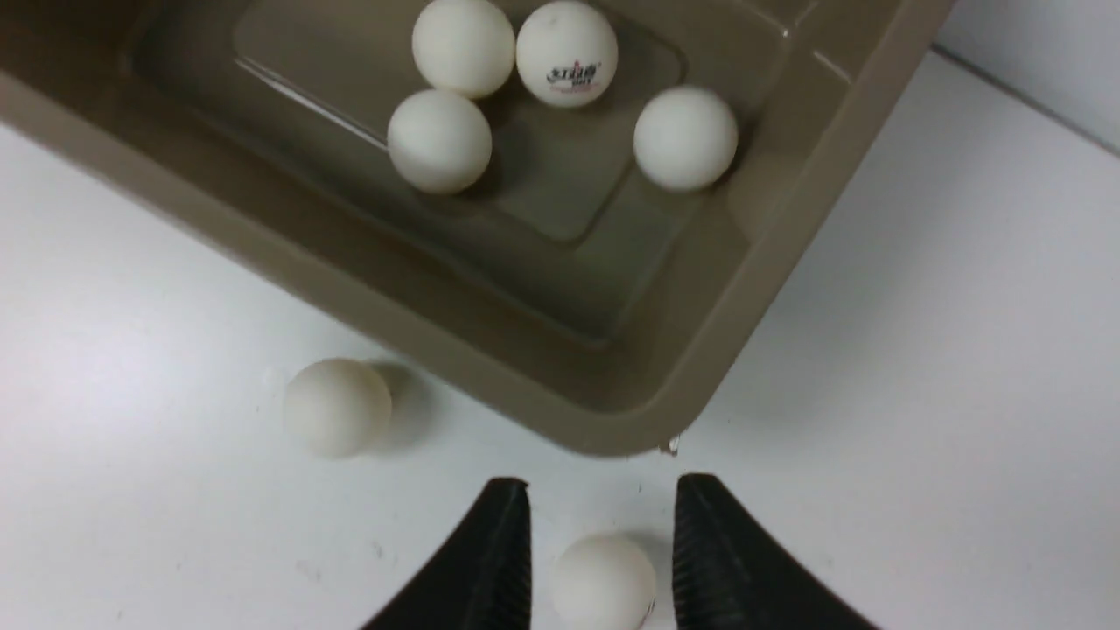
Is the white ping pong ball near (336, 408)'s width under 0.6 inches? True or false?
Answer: false
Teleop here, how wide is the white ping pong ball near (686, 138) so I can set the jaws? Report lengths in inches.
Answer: 1.5 inches
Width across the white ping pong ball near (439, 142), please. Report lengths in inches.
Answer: 1.5 inches
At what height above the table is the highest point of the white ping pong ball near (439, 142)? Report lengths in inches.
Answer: 1.6 inches
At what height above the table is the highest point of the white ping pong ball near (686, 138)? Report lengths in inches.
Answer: 1.5 inches
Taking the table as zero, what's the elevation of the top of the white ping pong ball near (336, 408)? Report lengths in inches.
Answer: 1.5 inches
